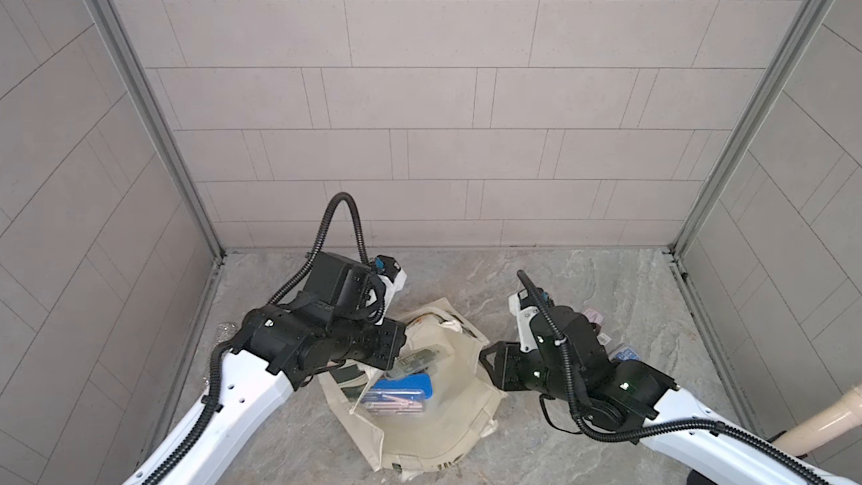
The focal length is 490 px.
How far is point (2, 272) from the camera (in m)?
0.652
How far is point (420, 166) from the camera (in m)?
1.076
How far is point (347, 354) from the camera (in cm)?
59.3
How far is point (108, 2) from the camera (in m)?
0.802
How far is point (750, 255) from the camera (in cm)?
98.7
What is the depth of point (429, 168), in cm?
108.5
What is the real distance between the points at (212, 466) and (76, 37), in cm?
73.2
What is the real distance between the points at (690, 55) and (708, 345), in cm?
58.8
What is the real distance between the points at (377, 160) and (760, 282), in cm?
82.2
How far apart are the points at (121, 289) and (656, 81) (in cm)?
107.2
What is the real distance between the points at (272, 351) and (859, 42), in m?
0.973
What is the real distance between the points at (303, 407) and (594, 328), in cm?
60.6
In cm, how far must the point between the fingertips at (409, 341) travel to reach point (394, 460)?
18.8
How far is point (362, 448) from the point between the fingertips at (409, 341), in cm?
19.1
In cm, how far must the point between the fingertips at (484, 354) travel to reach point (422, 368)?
21.8
